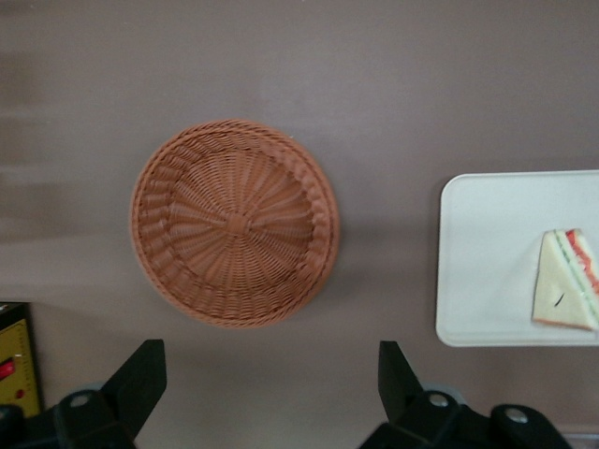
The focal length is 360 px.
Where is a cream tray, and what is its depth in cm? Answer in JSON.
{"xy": [487, 262], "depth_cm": 54.0}
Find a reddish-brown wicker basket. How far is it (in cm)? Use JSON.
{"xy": [234, 222], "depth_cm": 54.0}
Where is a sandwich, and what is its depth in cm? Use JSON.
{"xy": [565, 291], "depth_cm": 52.2}
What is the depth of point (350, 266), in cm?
55.5
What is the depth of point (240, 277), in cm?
55.5
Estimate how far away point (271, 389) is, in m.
0.603
